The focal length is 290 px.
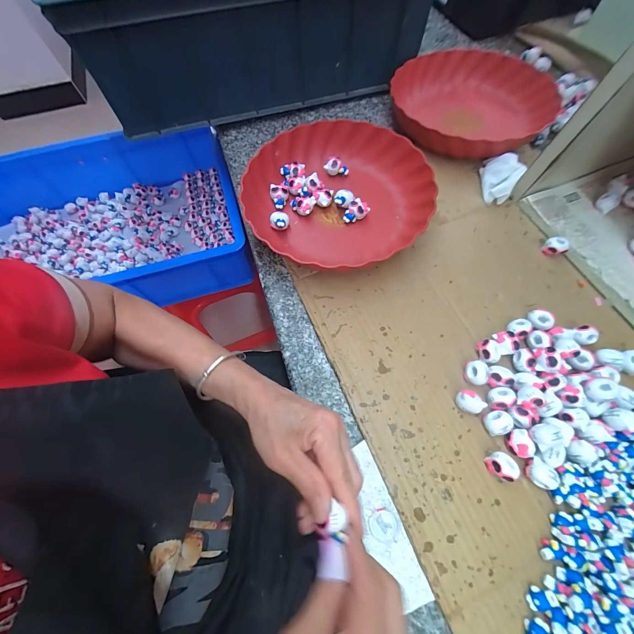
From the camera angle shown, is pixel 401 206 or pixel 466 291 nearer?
pixel 466 291

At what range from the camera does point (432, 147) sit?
1.423 feet

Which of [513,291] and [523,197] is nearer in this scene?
[513,291]

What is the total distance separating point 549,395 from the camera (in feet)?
0.987

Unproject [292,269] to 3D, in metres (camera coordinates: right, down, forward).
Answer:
(-0.032, -0.063, 0.390)

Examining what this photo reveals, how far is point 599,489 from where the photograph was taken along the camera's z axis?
10.83 inches

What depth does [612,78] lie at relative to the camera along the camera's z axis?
273 mm

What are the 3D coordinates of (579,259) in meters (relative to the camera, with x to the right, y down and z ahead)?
(0.330, -0.072, 0.370)

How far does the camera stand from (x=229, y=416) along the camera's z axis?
1.192ft

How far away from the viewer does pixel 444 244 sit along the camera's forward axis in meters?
0.397

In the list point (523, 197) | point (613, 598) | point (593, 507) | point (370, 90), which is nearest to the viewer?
point (613, 598)

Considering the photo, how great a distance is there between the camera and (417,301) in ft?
1.191

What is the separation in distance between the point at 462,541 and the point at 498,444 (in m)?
0.097

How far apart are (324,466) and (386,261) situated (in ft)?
0.861

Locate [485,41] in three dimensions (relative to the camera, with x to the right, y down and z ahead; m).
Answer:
(0.317, -0.519, 0.555)

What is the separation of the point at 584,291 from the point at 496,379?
18.4 cm

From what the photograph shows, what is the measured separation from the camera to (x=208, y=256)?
54.0cm

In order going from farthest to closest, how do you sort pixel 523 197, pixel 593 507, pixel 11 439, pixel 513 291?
pixel 523 197
pixel 513 291
pixel 593 507
pixel 11 439

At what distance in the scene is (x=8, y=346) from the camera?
6.92 inches

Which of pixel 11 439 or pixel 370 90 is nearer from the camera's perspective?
pixel 11 439

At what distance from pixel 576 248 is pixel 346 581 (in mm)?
443

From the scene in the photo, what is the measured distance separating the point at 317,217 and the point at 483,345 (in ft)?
0.876
